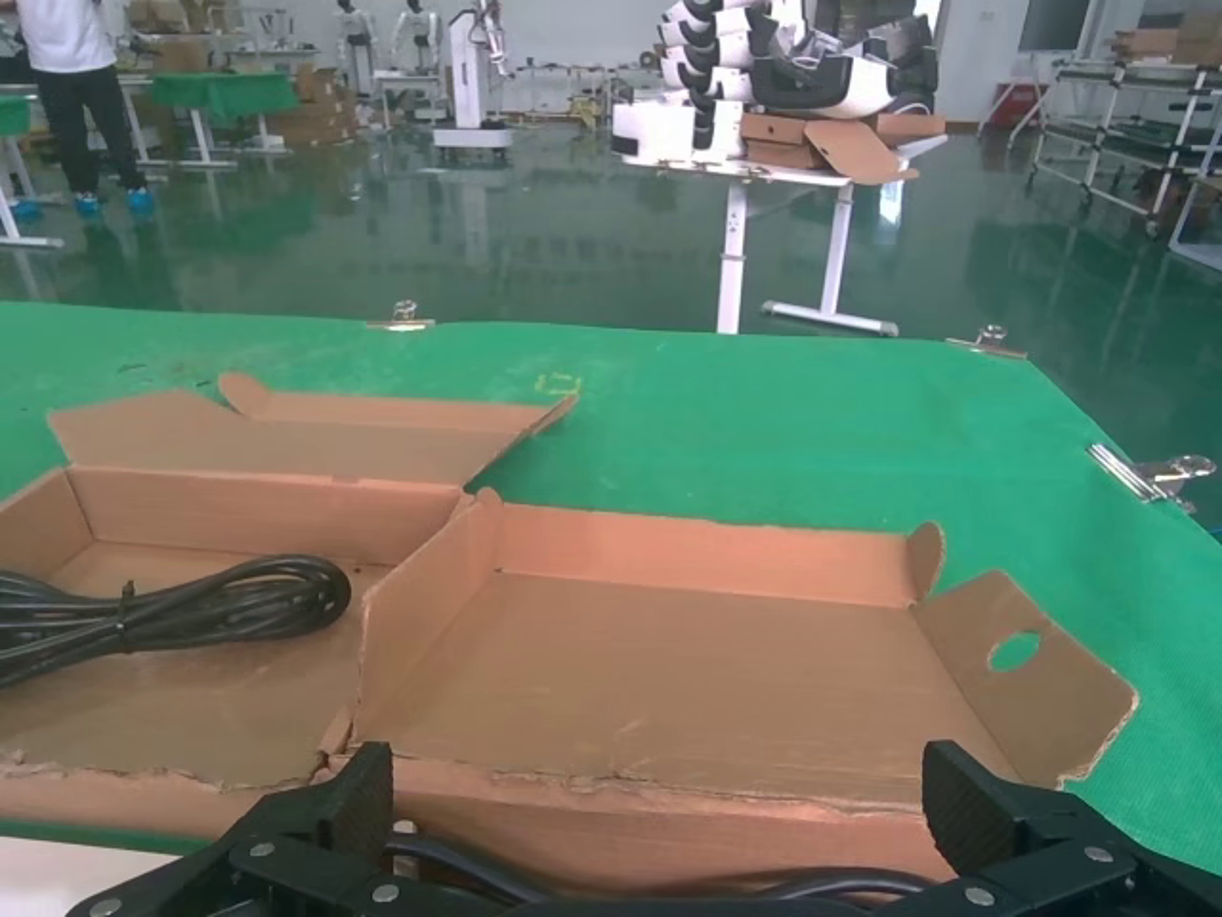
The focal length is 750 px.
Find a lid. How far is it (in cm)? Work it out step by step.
Location: (417, 440)
Edges: (52, 415), (521, 437)
Size in pixels = sqrt((521 - 52)^2 + (437 - 415)^2) = 470 px
Physical size ≈ 29.8 cm
Distance = focal length * physical size / size in pixels = 750 * 29.8 / 470 = 47.6 cm
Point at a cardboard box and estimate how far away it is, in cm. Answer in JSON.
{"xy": [180, 486], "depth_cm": 42.2}
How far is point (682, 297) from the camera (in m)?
2.963
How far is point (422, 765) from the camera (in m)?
0.254
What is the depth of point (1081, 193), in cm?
466.4
